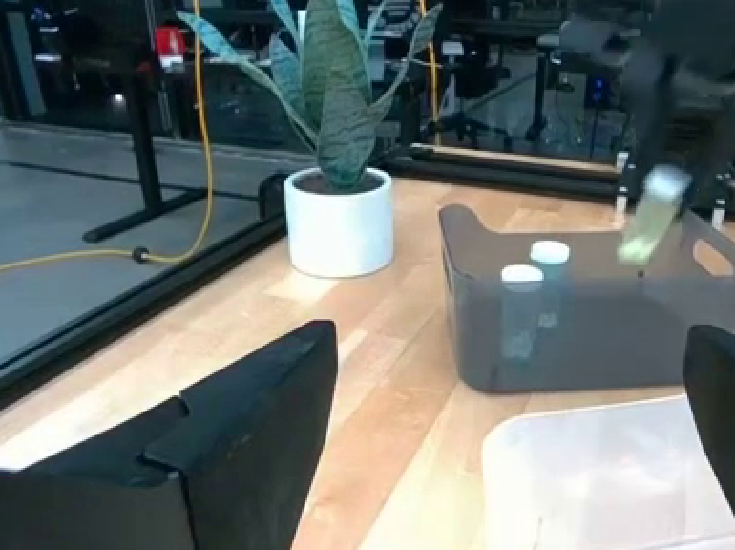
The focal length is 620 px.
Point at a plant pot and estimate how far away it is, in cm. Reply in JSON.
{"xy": [340, 224], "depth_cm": 53.6}
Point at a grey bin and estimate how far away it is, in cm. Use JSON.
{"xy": [611, 346], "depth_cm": 38.2}
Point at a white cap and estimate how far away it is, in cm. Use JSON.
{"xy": [548, 253], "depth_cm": 44.4}
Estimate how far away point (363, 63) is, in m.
0.467
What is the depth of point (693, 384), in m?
0.102
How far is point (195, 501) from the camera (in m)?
0.062
